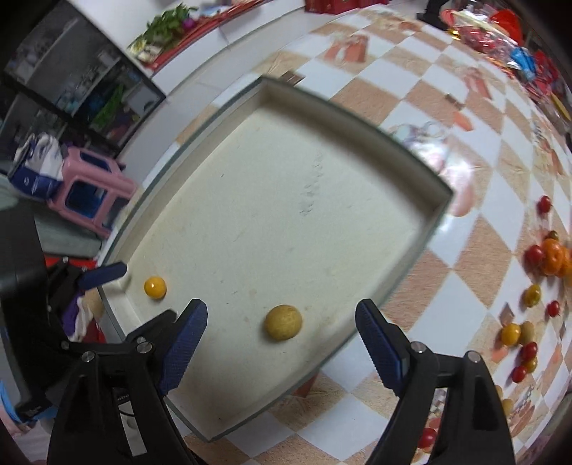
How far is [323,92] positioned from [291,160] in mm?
102

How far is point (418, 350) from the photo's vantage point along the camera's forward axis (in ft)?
0.204

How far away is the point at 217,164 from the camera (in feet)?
0.671

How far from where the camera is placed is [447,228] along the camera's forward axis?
14.9cm

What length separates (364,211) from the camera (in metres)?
0.165

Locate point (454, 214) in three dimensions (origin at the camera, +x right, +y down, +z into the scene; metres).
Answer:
(0.153, -0.026, 0.149)

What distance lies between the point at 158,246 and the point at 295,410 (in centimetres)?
20.7

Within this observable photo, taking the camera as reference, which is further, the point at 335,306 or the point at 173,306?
the point at 173,306

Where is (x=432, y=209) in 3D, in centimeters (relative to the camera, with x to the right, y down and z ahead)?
(12.8, -3.0, 15.3)

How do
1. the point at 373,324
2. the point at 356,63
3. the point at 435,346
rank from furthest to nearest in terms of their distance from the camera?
the point at 356,63, the point at 435,346, the point at 373,324

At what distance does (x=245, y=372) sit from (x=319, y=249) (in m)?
0.122

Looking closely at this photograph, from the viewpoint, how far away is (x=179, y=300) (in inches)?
7.42

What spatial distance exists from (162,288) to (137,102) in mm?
1406

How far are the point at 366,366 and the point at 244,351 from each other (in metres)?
0.101

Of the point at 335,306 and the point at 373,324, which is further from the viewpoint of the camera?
the point at 335,306

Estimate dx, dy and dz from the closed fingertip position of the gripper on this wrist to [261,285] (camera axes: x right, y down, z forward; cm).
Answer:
(-1.6, -0.4, 4.4)

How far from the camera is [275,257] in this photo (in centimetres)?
17.4

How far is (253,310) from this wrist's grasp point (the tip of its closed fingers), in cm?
5.1

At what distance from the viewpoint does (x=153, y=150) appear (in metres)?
1.030

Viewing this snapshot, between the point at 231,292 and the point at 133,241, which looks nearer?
the point at 231,292

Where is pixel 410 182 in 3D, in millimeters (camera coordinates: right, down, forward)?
(109, -52, 157)

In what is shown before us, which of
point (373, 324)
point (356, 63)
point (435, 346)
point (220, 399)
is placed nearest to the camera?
point (373, 324)

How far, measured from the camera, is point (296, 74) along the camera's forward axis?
0.684 feet

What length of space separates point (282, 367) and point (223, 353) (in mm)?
53

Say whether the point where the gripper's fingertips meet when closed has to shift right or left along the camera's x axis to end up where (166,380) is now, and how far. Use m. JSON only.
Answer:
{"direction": "left", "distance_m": 0.042}

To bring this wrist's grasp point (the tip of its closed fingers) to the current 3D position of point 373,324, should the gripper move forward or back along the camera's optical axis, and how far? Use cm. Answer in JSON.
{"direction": "back", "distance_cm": 4.4}

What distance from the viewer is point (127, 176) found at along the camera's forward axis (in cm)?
104.9
